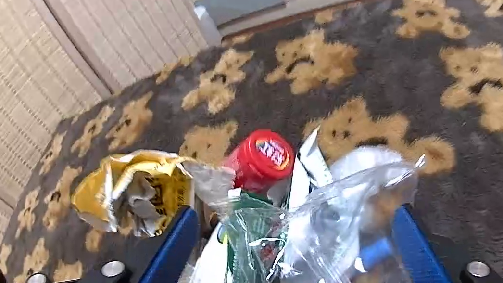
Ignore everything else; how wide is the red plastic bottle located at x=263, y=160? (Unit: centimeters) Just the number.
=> 4.2
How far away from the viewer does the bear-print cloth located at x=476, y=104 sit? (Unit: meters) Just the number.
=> 0.221
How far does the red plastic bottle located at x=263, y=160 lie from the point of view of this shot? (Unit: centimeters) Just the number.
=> 18.0
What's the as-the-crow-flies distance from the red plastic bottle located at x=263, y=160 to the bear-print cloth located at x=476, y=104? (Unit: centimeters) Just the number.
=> 18.7
